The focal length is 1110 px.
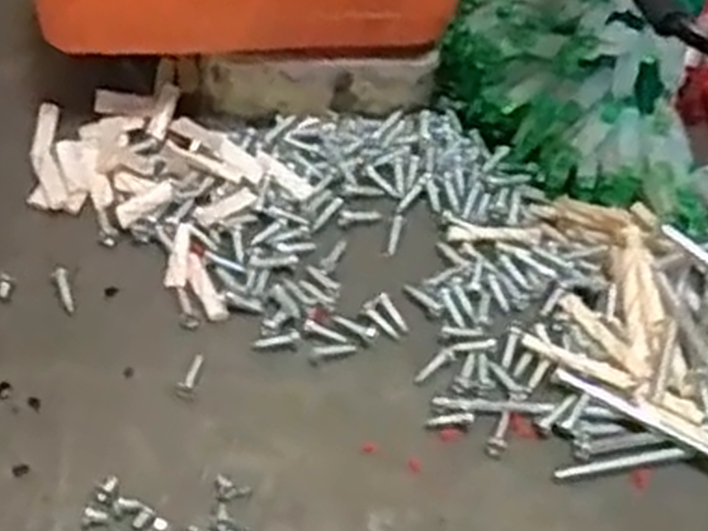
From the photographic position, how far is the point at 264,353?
326mm

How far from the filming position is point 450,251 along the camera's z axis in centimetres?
35.1

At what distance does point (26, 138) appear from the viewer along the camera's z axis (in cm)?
35.5

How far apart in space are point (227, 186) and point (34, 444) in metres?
0.102

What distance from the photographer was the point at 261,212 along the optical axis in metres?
0.348

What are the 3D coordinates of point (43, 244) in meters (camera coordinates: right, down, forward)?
(-0.096, -0.007, 0.334)

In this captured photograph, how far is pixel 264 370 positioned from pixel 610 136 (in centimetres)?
13.2

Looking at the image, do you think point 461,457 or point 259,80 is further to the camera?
point 259,80

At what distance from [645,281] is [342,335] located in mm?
92

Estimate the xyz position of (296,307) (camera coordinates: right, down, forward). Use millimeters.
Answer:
(-18, 13, 333)

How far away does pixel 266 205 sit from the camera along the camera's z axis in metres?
0.349

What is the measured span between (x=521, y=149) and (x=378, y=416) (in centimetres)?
10.3

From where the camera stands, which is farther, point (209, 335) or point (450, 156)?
point (450, 156)

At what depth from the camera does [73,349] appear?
31.6 cm

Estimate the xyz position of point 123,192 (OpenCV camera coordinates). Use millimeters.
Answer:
(-72, -23, 343)

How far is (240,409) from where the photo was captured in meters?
0.315

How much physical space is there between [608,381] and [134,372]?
13.6 centimetres

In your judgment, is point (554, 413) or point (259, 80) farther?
point (259, 80)

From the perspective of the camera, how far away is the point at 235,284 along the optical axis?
0.333 meters

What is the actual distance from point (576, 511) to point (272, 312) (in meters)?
0.102

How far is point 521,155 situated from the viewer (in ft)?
1.200
